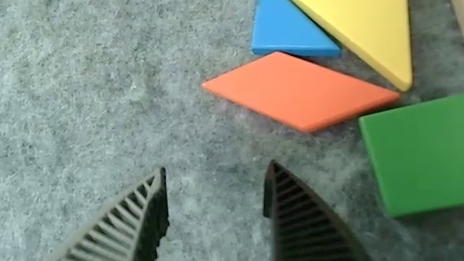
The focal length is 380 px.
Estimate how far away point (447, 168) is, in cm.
11.2
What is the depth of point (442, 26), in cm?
13.2
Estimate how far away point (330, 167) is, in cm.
13.7
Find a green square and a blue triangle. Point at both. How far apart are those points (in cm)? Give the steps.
Green square: pixel (417, 144), depth ≈ 11.5 cm
Blue triangle: pixel (282, 27), depth ≈ 14.2 cm
Gap across the image ≈ 5.4 cm
Depth gap = 14.2 − 11.5 = 2.7 cm
Distance = √(gap across the image² + depth gap²) = √(5.4² + 2.7²) = 6.0 cm
